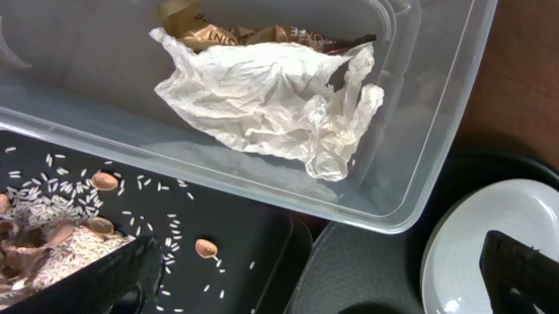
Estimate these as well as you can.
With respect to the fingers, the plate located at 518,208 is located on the right.
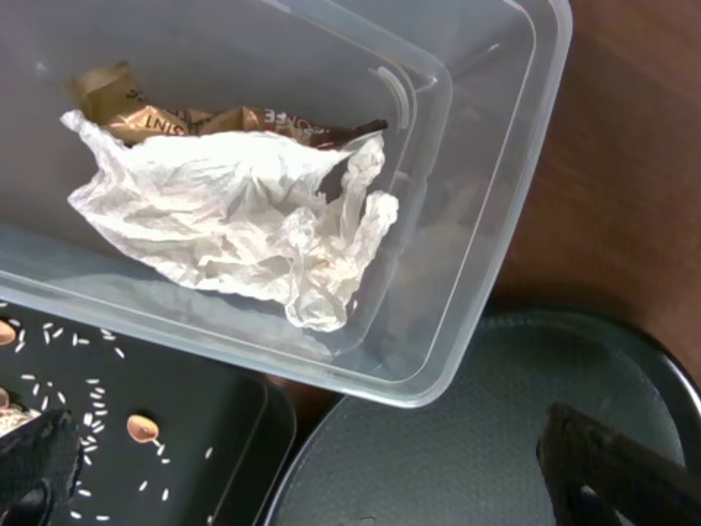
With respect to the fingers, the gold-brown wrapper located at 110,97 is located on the left.
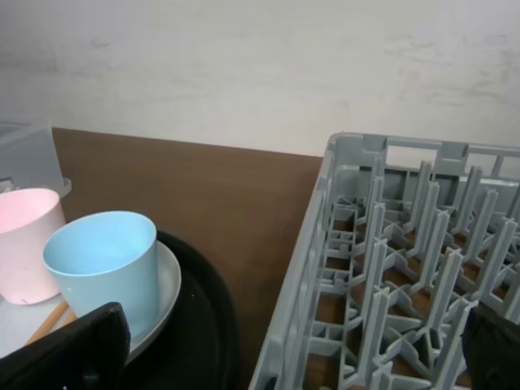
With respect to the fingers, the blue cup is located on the left.
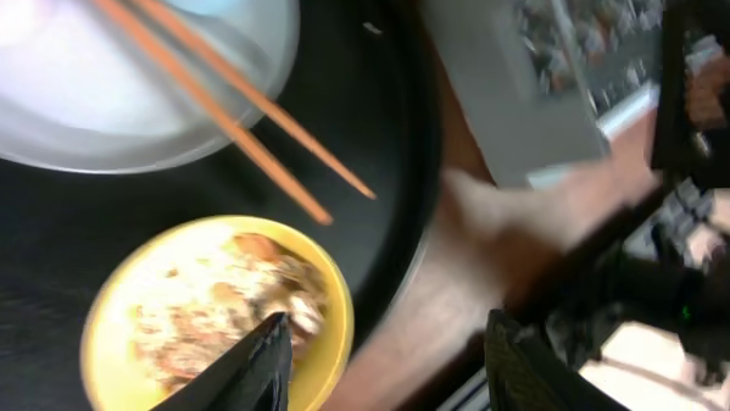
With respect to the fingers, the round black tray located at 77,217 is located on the left.
